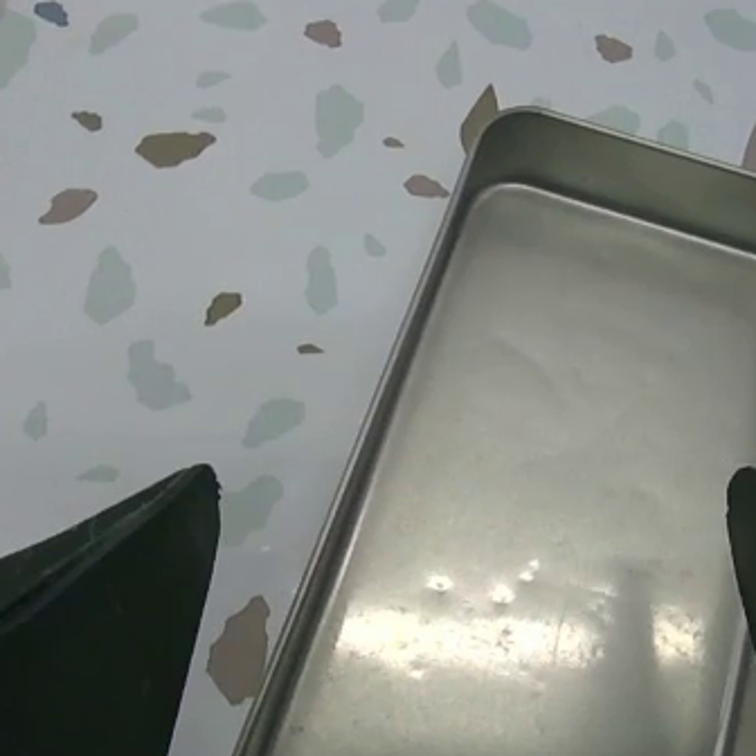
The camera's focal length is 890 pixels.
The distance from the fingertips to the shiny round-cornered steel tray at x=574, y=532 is 5 cm.
